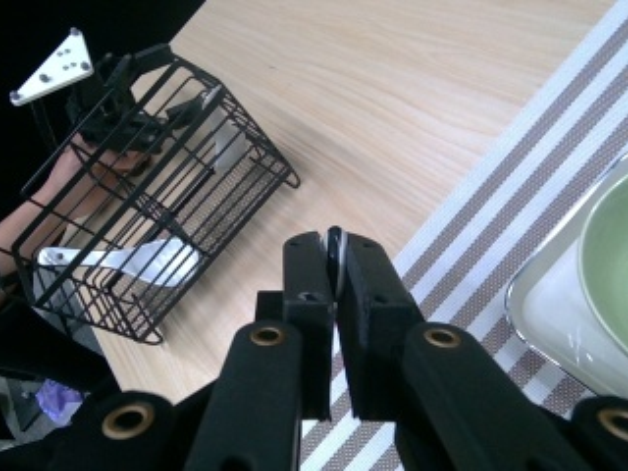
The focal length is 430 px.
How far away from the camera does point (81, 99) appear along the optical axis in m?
0.389

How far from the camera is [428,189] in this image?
33.7 cm

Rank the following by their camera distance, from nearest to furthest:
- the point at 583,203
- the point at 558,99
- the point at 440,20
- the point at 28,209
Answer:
the point at 583,203 → the point at 558,99 → the point at 440,20 → the point at 28,209

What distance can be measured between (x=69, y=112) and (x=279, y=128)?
0.685 feet

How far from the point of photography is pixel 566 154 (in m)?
0.304

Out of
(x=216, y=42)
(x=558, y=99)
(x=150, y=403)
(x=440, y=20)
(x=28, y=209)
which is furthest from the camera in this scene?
(x=216, y=42)

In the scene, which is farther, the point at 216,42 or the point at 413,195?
the point at 216,42

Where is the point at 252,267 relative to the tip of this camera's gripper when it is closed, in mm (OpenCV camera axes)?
(-57, 22, 265)

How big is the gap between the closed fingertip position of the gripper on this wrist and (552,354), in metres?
0.205

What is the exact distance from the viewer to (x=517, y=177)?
31.1 cm

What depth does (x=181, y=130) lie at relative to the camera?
434mm

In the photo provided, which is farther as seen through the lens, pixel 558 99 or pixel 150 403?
pixel 558 99

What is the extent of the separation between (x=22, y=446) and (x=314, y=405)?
505mm

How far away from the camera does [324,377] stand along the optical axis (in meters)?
0.080

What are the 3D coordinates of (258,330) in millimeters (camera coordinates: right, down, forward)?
(-10, 16, 72)

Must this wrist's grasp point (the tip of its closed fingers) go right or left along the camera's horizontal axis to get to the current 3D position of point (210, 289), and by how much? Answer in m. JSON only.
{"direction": "left", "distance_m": 0.096}

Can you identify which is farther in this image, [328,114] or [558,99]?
[328,114]

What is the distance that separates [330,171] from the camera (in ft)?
1.264

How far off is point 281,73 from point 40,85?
239 millimetres

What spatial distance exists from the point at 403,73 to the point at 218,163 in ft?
0.616

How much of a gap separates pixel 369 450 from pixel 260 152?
0.939 ft

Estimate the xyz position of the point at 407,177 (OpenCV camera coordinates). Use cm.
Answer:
(7.4, -4.7, 34.9)

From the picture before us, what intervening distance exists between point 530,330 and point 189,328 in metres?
0.270

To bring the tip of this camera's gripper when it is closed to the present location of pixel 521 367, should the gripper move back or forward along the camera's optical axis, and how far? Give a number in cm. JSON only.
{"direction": "forward", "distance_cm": 14.9}

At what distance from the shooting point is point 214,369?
13.79 inches

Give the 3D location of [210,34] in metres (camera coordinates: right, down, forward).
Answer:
(-0.141, -0.276, 0.574)

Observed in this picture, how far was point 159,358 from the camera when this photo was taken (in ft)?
1.246
